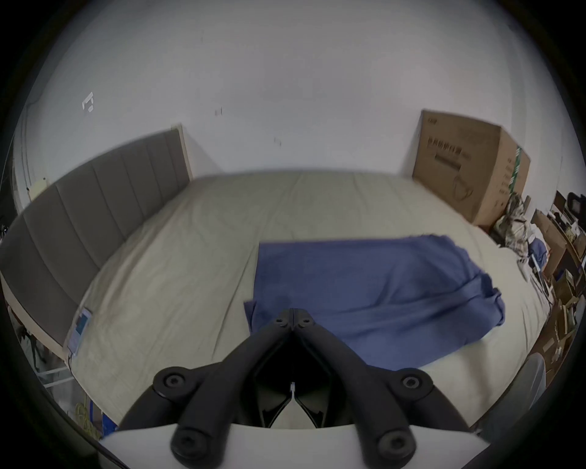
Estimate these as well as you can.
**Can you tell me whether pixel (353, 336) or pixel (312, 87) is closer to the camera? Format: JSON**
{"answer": "pixel (353, 336)"}

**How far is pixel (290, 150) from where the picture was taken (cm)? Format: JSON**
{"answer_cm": 93.8}

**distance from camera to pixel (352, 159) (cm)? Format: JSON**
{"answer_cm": 95.8}

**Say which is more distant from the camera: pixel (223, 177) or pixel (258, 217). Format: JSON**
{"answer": "pixel (223, 177)"}

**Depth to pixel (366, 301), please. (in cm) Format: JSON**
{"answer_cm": 30.0}

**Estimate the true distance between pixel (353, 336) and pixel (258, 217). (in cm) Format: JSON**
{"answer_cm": 43.4}

